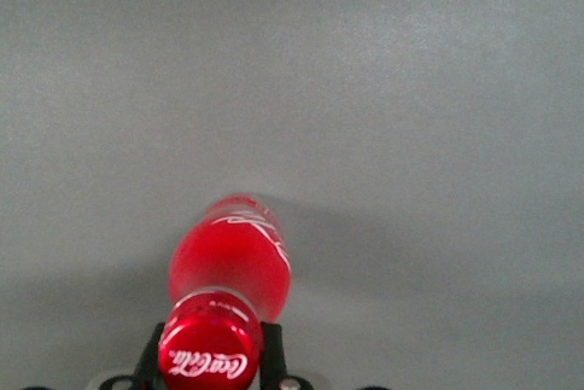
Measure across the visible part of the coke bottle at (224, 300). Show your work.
Actual size ≈ 4.2 cm
Edge pixels: (169, 278), (272, 320)
Apparent size = √((272 − 169)² + (320 − 278)²) = 111 px
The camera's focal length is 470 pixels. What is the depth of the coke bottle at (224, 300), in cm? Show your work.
Depth = focal length × actual size / apparent size = 470 × 4.2 / 111 = 17.8 cm
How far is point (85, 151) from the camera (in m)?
0.30
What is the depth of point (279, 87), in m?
0.28
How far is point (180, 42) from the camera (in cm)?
28.7
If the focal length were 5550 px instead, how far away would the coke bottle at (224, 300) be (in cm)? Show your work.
Depth = focal length × actual size / apparent size = 5550 × 4.2 / 111 = 210.0 cm
